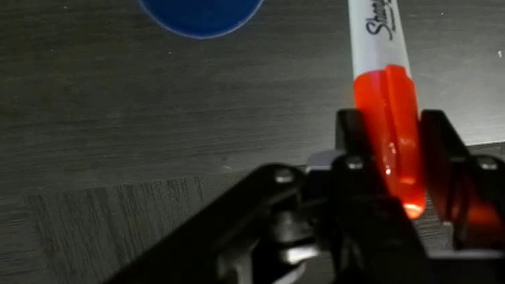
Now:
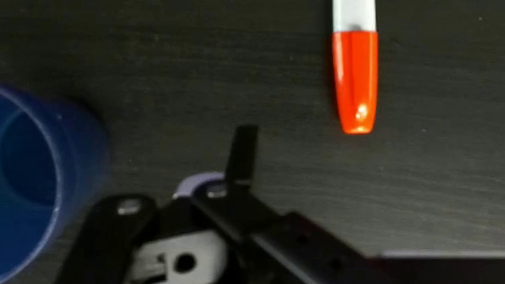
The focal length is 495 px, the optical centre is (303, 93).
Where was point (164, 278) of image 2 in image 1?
on the gripper
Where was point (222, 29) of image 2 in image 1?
out of view
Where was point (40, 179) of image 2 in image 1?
out of view
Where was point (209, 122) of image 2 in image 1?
out of view
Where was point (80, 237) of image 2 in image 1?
on the gripper
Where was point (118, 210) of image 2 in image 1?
on the gripper
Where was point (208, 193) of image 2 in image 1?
on the gripper
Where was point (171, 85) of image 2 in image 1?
out of view
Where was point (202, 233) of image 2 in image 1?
on the gripper
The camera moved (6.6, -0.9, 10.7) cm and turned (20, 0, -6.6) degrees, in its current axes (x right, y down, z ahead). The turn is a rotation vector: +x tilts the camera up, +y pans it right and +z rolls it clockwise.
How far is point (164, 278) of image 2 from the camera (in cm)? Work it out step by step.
Match in image 1: it moves with the camera, so can't triangulate
Depth ≈ 11.3 cm
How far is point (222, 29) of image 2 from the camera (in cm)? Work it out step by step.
Match in image 1: out of view, so can't triangulate
Depth ≈ 25.6 cm
